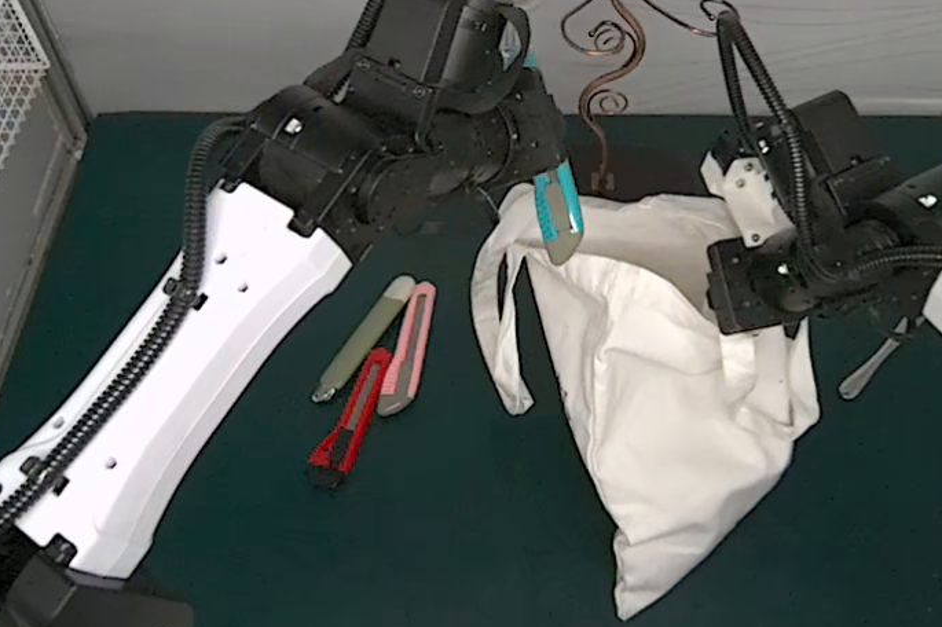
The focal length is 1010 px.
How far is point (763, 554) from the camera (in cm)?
89.0
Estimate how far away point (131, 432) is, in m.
0.440
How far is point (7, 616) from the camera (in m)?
0.470
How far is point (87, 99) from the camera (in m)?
1.236
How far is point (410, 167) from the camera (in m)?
0.493
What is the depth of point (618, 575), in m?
0.851
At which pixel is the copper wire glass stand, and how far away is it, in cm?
(612, 11), 95.5 cm
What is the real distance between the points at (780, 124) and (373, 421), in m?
0.531
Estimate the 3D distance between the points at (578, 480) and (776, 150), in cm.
32.4
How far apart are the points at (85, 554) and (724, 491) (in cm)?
53.5
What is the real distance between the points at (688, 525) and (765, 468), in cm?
8.4
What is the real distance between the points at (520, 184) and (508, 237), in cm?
20.8
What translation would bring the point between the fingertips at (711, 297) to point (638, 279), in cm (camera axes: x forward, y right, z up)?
-5.7, -6.6, 1.8
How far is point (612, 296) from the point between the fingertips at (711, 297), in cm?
10.2
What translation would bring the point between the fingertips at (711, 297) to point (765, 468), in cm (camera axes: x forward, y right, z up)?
2.2, 4.9, -14.4
